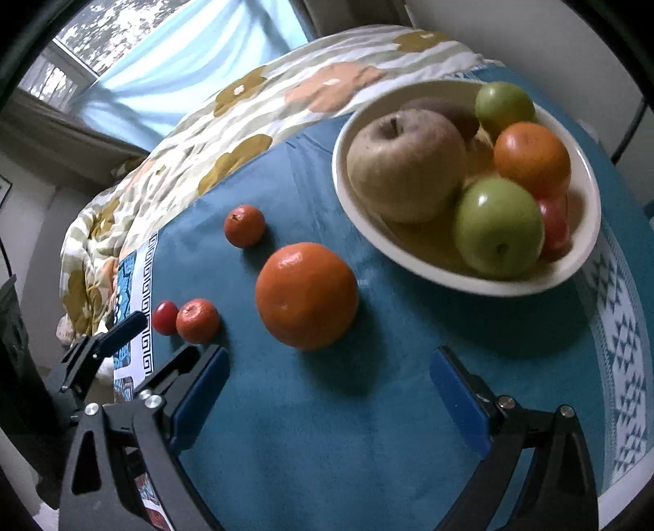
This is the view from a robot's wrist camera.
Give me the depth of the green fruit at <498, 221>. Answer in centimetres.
About 9.1 cm from the camera.
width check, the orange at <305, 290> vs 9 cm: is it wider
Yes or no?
no
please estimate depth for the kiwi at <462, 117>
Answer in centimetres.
About 13.5 cm.
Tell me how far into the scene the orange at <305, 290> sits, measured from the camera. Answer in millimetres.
I'd say 124 mm.
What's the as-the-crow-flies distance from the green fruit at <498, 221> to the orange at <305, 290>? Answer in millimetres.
Approximately 98 mm.
